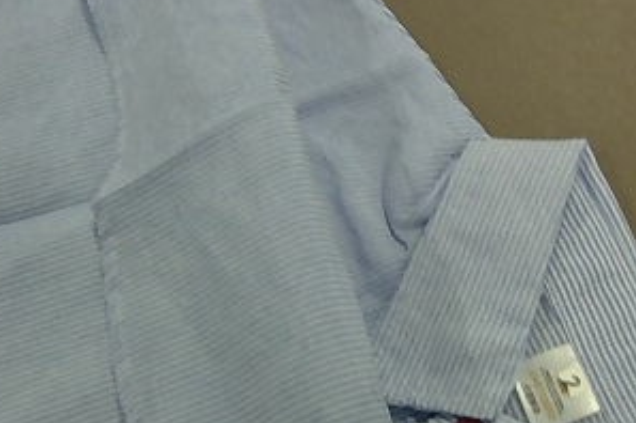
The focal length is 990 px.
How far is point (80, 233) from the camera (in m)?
0.382
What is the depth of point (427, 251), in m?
0.354
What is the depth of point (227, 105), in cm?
38.4
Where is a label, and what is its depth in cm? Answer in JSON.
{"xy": [553, 389], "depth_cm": 33.8}
